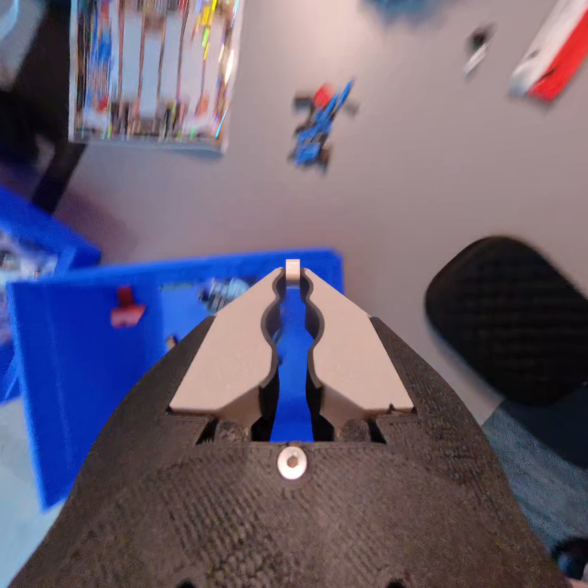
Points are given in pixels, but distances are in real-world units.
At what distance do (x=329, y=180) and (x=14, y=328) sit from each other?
0.332 meters

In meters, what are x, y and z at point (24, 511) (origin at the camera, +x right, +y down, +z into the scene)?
(-0.390, 0.315, 0.357)

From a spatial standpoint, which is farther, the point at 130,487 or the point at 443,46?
the point at 443,46

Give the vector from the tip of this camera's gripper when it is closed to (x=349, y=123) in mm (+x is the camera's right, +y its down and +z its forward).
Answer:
(61, -173, 118)

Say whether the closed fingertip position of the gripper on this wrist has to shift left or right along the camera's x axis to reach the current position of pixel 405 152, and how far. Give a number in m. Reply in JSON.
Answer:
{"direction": "right", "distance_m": 0.122}

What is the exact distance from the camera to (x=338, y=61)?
0.264 metres

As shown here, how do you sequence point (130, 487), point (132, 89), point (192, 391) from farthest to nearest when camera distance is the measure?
point (132, 89) → point (192, 391) → point (130, 487)

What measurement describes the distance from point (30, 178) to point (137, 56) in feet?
0.657

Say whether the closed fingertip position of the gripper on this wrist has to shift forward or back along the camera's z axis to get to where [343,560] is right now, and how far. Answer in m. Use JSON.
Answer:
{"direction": "back", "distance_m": 0.114}

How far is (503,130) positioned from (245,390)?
35.8 cm

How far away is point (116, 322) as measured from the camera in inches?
11.85

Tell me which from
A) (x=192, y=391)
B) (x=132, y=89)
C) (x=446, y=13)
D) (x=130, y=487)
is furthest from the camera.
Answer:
(x=132, y=89)

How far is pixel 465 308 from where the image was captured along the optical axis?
0.261 meters

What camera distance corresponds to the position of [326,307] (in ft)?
0.331

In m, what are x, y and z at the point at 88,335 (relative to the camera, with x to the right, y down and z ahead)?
(-0.227, 0.046, 0.273)

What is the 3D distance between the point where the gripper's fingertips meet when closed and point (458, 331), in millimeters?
216

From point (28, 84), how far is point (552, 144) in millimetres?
599

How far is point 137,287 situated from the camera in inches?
12.12

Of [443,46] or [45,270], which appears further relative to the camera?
[45,270]

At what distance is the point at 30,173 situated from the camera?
310 millimetres

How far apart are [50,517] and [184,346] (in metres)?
0.515

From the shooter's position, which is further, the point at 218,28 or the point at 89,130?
the point at 89,130

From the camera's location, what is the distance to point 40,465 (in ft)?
0.735

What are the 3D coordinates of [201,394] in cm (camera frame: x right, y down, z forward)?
(-2.5, 2.7, 6.7)

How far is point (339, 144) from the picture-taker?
0.898 feet

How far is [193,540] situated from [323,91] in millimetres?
345

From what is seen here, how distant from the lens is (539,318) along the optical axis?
0.829 feet
